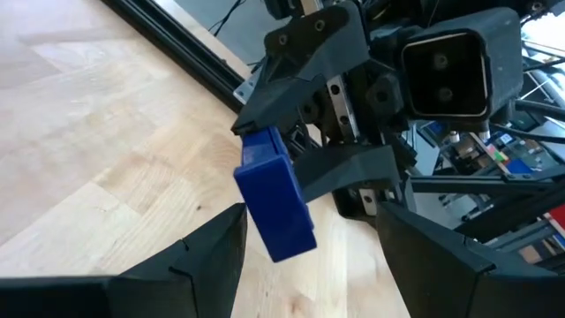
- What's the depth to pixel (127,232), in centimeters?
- 21.1 centimeters
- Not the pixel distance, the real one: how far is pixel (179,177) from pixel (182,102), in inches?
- 4.7 inches
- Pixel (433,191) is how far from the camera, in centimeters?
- 43.2 centimeters
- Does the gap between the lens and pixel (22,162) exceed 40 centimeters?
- no
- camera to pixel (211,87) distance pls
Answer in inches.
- 16.0 inches
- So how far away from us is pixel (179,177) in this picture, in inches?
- 10.8 inches
